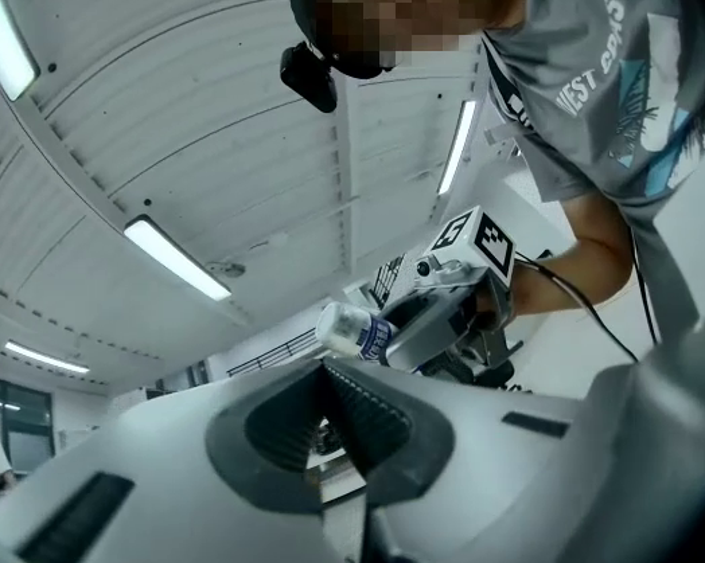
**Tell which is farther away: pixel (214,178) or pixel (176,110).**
Pixel (214,178).

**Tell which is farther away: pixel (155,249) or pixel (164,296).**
Pixel (164,296).

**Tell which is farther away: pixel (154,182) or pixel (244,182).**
Pixel (244,182).

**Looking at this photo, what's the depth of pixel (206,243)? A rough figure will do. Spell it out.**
One hundred seventy-one centimetres.

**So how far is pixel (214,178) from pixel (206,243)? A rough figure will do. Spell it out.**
Seventy-five centimetres.

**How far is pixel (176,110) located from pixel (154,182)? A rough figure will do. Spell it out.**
Fifty-six centimetres.

